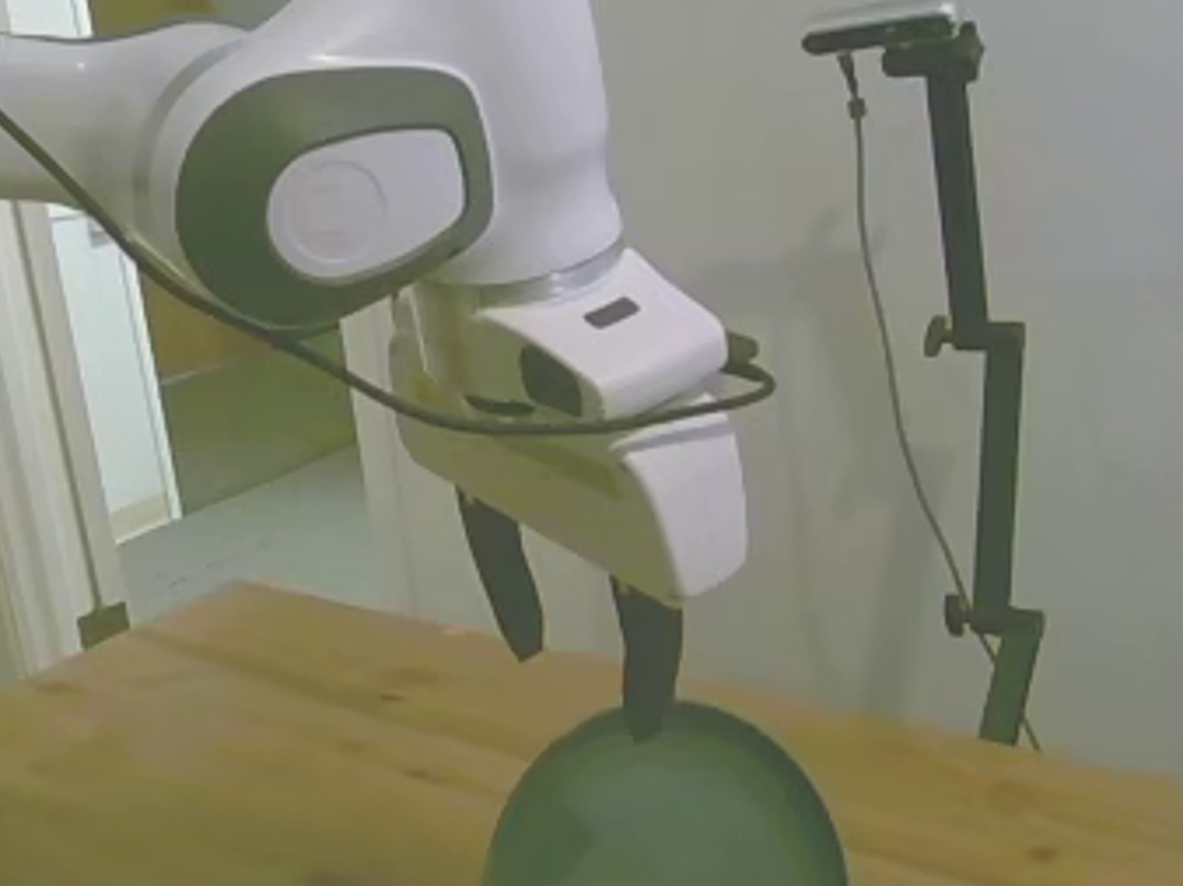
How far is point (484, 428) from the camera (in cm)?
58.5
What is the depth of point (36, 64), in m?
0.51
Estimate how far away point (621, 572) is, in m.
0.55
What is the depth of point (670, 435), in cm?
49.3
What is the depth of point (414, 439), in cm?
64.5
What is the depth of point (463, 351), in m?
0.52
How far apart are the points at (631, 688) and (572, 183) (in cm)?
21.8
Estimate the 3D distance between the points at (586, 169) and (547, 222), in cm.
2.4
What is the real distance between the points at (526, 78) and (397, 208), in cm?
6.8
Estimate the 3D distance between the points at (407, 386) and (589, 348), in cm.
15.5
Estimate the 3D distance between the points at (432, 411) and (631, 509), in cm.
13.5
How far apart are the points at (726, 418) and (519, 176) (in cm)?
11.6
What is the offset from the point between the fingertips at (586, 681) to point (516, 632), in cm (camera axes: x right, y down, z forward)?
-3.1, -1.9, 2.2
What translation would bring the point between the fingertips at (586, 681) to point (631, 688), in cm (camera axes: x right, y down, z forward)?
1.3, -0.7, -5.5
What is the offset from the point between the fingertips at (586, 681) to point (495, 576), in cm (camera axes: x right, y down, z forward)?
-4.2, -4.7, 1.1
